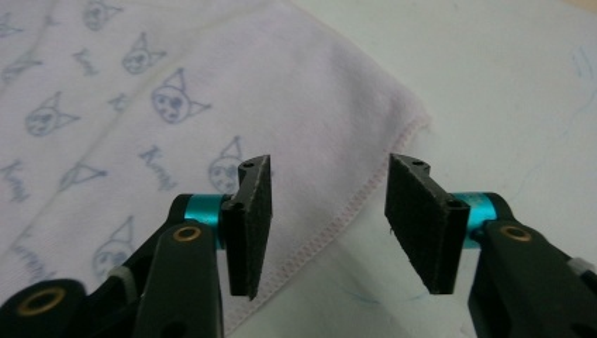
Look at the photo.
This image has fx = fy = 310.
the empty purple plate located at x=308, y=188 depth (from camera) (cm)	No empty purple plate visible.
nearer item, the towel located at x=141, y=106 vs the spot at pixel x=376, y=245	spot at pixel x=376, y=245
